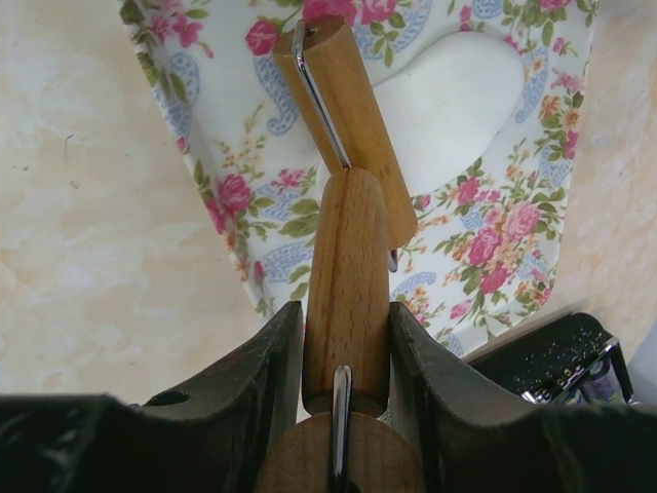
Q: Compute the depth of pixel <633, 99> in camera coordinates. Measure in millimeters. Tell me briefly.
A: Estimated at 293 mm.
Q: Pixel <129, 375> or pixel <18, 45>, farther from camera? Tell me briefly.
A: Pixel <129, 375> is farther.
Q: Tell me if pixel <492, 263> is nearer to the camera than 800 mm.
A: Yes
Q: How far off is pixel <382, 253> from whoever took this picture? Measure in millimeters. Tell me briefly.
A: Roughly 144 mm from the viewpoint.
